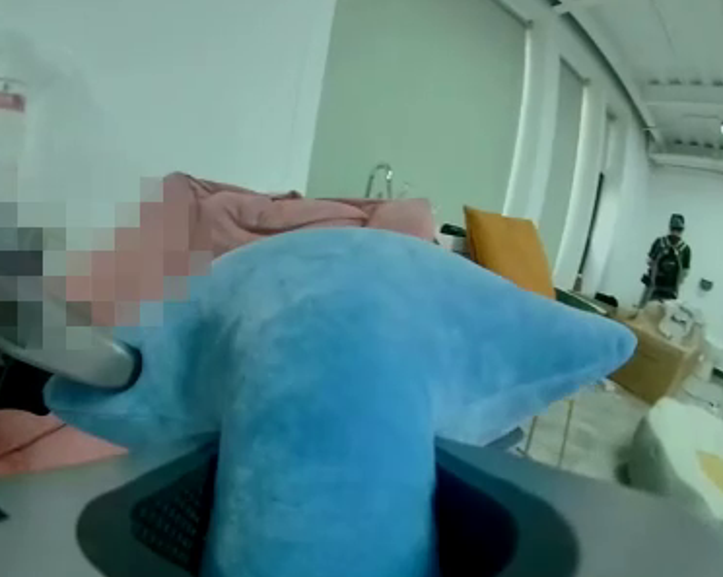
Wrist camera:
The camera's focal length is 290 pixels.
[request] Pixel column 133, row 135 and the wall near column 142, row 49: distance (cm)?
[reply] roughly 32.4 centimetres
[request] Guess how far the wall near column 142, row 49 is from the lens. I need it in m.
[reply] roughly 0.698 metres
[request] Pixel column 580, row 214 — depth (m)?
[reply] roughly 2.340 metres
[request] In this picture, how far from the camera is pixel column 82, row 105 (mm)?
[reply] roughly 662 millimetres
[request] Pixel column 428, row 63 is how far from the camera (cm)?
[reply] roughly 131.7 centimetres
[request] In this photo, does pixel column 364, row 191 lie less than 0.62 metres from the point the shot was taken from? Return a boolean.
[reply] false
